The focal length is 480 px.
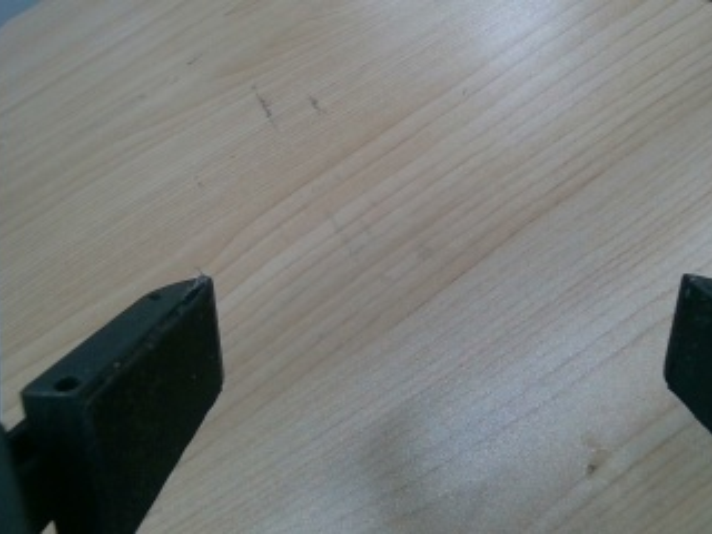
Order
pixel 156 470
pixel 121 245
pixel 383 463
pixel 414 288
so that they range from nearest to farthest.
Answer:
pixel 156 470, pixel 383 463, pixel 414 288, pixel 121 245

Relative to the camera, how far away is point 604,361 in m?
0.131

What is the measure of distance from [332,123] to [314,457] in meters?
0.139

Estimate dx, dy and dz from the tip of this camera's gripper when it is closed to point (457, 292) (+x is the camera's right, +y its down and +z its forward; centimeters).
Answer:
(1.6, 0.1, 4.3)

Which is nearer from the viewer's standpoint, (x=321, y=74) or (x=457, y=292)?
(x=457, y=292)

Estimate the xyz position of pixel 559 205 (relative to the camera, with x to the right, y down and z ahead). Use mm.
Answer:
(69, -21, 158)

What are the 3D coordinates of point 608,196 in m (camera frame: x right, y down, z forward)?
(0.083, -0.023, 0.153)

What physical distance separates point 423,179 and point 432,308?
5.4 cm

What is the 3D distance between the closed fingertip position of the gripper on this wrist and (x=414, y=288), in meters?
0.049

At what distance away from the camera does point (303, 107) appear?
0.742 ft

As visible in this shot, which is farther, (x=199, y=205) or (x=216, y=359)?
(x=199, y=205)

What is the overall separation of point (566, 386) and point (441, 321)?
1.63 inches

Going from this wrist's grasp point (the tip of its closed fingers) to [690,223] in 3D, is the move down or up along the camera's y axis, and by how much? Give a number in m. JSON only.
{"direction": "up", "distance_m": 0.021}

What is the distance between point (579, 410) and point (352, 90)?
0.538ft

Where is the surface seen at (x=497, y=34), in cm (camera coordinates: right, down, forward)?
(6.2, -10.2, 20.7)

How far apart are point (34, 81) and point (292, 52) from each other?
0.198 metres

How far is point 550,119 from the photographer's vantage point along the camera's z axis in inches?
6.91

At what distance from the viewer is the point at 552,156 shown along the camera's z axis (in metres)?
0.168

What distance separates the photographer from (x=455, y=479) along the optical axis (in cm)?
13.1

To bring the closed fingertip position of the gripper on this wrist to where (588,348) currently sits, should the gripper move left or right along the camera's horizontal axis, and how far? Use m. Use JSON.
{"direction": "right", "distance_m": 0.049}

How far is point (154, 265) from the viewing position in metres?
0.208

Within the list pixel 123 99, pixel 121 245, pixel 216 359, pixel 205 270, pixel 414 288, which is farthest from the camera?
pixel 123 99

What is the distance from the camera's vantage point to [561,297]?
0.470ft

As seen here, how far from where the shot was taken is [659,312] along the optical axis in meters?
0.131

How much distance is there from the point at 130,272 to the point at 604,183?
0.622 ft

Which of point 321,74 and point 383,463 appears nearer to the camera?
point 383,463

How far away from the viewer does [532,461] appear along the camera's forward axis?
0.126 m
